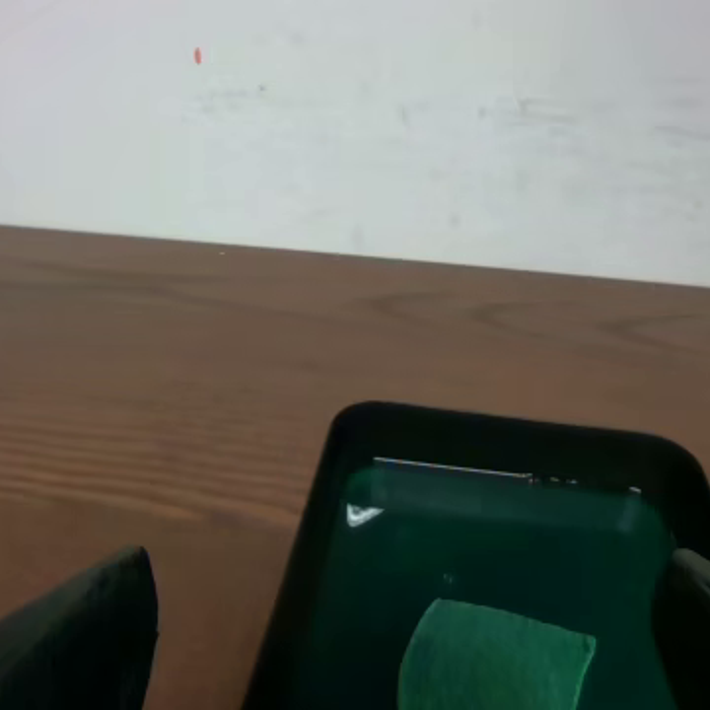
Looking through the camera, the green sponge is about 23.3 cm away.
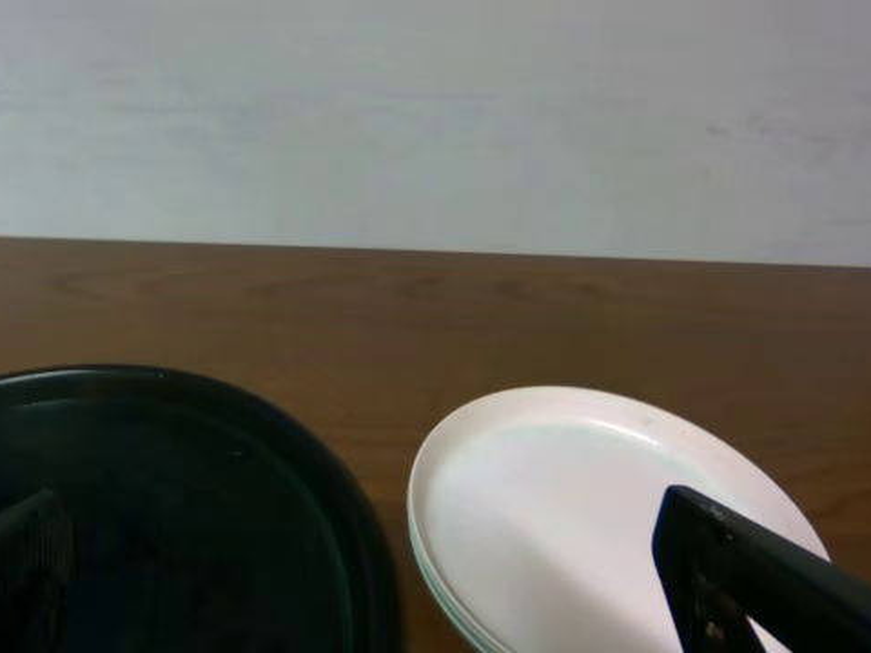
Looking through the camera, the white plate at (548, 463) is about 33.3 cm away.
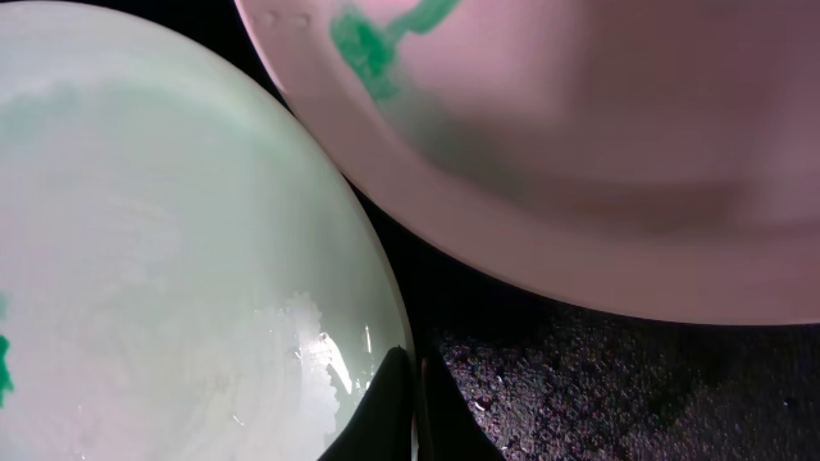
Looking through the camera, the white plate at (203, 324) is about 12.7 cm away.
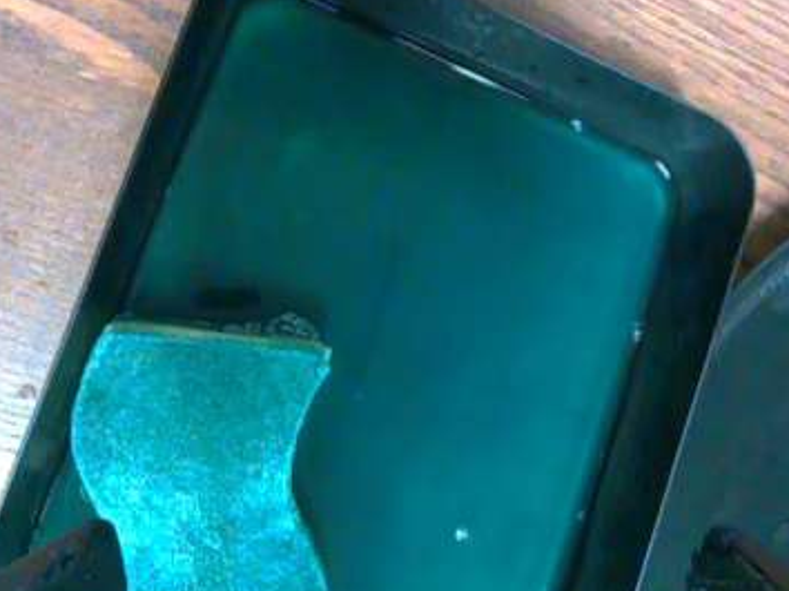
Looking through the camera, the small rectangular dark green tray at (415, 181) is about 25.4 cm away.
